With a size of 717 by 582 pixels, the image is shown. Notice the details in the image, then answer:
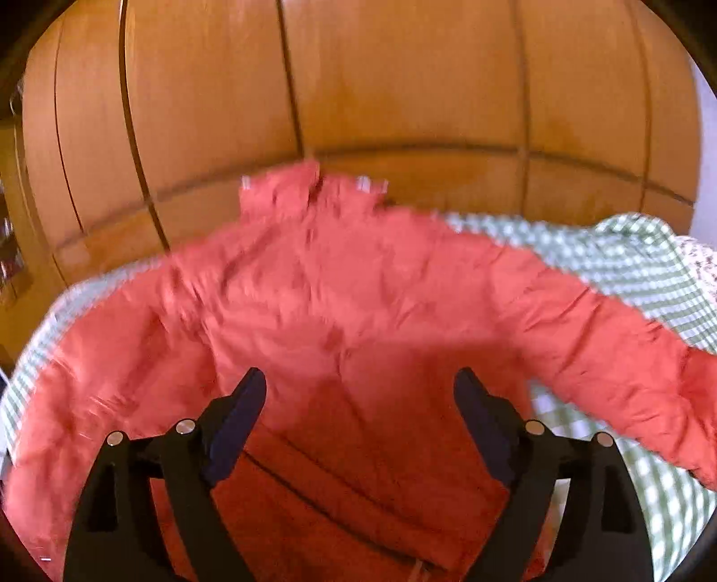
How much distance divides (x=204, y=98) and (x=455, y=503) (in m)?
0.696

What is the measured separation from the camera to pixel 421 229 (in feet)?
0.999

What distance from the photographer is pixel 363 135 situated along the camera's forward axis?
1.468ft

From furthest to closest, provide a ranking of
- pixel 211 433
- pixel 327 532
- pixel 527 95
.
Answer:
pixel 527 95 > pixel 327 532 > pixel 211 433

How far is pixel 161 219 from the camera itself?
1.796 ft

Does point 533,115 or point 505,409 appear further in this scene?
point 533,115

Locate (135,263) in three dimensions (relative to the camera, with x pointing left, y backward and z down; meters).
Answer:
(0.598, -0.566, -0.102)

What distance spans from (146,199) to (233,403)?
0.707m

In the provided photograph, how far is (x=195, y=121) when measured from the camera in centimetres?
41.0

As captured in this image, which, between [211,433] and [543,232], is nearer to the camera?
[211,433]

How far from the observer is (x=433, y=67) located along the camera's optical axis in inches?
13.97

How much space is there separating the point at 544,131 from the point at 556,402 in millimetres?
534

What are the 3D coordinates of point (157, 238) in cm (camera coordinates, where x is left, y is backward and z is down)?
(52.5, -57.8, -16.3)

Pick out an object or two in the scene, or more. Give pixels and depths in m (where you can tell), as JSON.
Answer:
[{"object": "green-and-white checked cloth", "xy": [628, 269]}, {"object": "flowered fabric", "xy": [704, 264]}, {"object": "small red padded jacket", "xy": [359, 305]}, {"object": "wooden wardrobe", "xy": [359, 90], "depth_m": 0.392}]

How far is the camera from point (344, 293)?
0.257 metres

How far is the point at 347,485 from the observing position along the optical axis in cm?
15.9

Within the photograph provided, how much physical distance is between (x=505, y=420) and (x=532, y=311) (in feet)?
0.586

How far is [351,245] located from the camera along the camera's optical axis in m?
0.310
